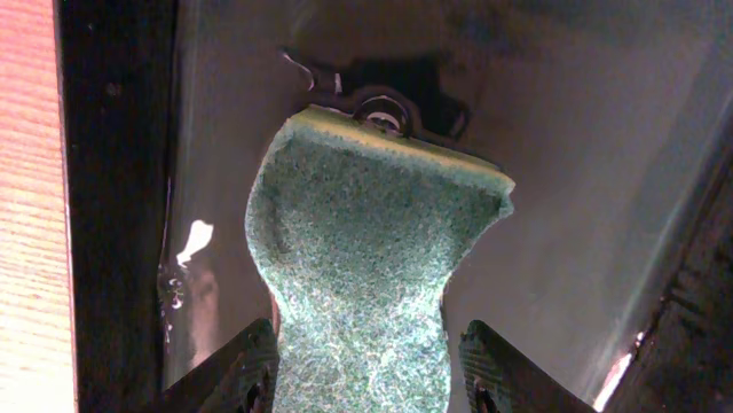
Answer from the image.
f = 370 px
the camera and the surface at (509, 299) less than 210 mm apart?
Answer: Yes.
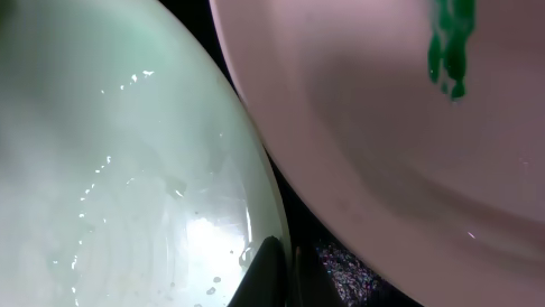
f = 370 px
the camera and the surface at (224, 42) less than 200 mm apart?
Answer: Yes.
